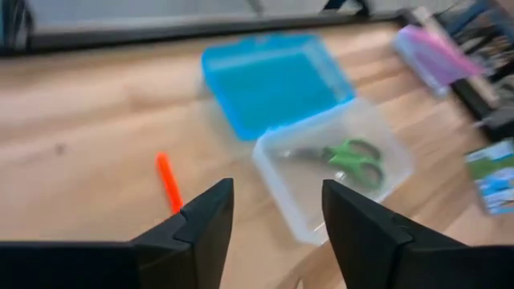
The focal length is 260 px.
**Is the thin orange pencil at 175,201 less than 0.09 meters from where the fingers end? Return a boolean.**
false

